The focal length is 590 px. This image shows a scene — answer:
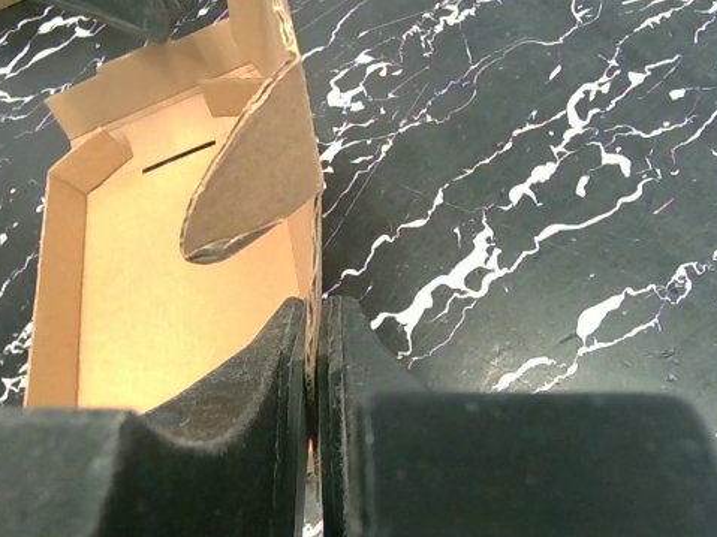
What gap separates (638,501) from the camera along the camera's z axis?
3.2cm

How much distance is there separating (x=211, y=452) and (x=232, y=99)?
30.3cm

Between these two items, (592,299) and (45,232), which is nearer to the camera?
(592,299)

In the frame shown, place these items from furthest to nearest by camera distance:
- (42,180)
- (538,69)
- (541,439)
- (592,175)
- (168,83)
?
(42,180) > (168,83) > (538,69) > (592,175) > (541,439)

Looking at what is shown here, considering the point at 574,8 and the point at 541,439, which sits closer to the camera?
the point at 541,439

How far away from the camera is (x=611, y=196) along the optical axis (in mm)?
275

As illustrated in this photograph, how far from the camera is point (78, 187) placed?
13.39 inches

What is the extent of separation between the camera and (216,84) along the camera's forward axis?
32.3 centimetres

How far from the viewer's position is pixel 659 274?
25.6cm

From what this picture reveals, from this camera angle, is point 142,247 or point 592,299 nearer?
point 592,299

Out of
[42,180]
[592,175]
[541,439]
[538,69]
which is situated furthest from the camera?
[42,180]

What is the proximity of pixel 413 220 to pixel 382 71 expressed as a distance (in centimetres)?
9.9

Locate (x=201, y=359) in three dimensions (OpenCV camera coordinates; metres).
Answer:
(-0.075, 0.044, 0.283)

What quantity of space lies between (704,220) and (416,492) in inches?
10.74

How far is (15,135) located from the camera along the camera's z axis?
0.392 m

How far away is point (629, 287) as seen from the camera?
0.258 metres

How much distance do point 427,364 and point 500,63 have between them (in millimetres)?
169

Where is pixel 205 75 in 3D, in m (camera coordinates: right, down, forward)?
(-0.089, -0.112, 0.335)

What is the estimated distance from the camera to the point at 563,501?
3.1cm

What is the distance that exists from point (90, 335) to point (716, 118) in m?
0.327

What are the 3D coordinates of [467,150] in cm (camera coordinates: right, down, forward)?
(5.6, -6.1, 30.2)

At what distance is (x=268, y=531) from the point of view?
0.081 meters

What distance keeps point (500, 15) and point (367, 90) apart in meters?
0.087
